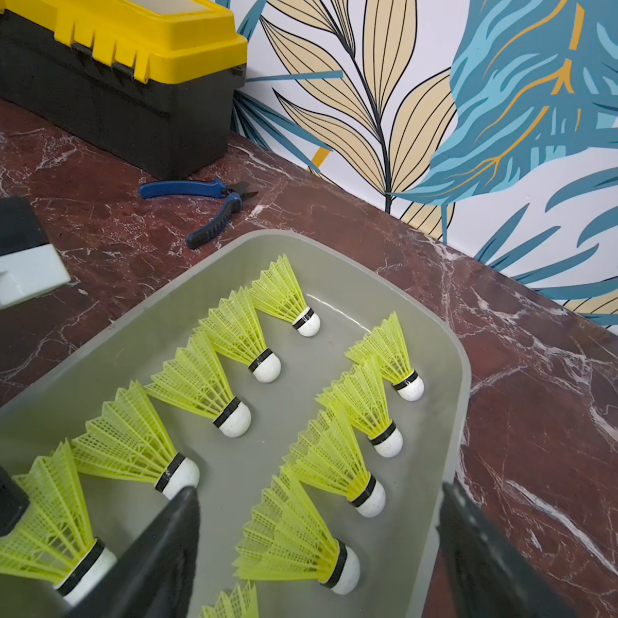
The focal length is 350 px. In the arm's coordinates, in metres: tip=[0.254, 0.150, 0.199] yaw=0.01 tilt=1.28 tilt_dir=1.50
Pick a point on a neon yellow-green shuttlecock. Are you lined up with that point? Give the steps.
Neon yellow-green shuttlecock: pixel (232, 327)
Where the gripper would land if lowered vertically: (248, 604)
Offset right in the picture ≈ -0.043 m
Offset up in the picture ≈ 0.170 m
Picture right, in the arm's axes = (cos(yaw), sin(yaw)) = (cos(0.01), sin(0.01)) = (1.000, 0.010)
Picture up, in the arm's axes = (-sin(yaw), cos(yaw)) = (-0.010, 1.000)
Move = offset right * picture right + offset up * picture up = -0.043 * (1.000, 0.010) + 0.170 * (-0.010, 1.000) = (-0.045, 0.170) m
Target = tip + move = (0.254, 0.150) + (-0.045, 0.170) = (0.209, 0.320) m
Length of the move = sqrt((-0.045)^2 + 0.170^2) = 0.176 m
Lined up (within 0.02 m)? 0.176 >= 0.02, so no
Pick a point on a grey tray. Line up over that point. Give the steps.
Grey tray: pixel (393, 542)
Where the gripper would land if lowered vertically: (248, 604)
Offset right in the picture ≈ 0.098 m
Offset up in the picture ≈ 0.036 m
Picture right, in the arm's axes = (cos(yaw), sin(yaw)) = (cos(0.01), sin(0.01)) = (1.000, 0.010)
Picture up, in the arm's axes = (-sin(yaw), cos(yaw)) = (-0.010, 1.000)
Move = offset right * picture right + offset up * picture up = 0.098 * (1.000, 0.010) + 0.036 * (-0.010, 1.000) = (0.098, 0.037) m
Target = tip + move = (0.254, 0.150) + (0.098, 0.037) = (0.352, 0.187) m
Length of the move = sqrt(0.098^2 + 0.037^2) = 0.105 m
Lined up before the move (within 0.02 m)? 0.105 >= 0.02, so no
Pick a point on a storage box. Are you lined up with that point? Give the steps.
Storage box: pixel (132, 73)
Where the gripper would land if lowered vertically: (248, 604)
Offset right in the picture ≈ -0.197 m
Offset up in the picture ≈ 0.392 m
Picture right, in the arm's axes = (cos(yaw), sin(yaw)) = (cos(0.01), sin(0.01)) = (1.000, 0.010)
Picture up, in the arm's axes = (-sin(yaw), cos(yaw)) = (-0.010, 1.000)
Move = offset right * picture right + offset up * picture up = -0.197 * (1.000, 0.010) + 0.392 * (-0.010, 1.000) = (-0.201, 0.390) m
Target = tip + move = (0.254, 0.150) + (-0.201, 0.390) = (0.053, 0.540) m
Length of the move = sqrt((-0.201)^2 + 0.390^2) = 0.439 m
Lined up (within 0.02 m)? 0.439 >= 0.02, so no
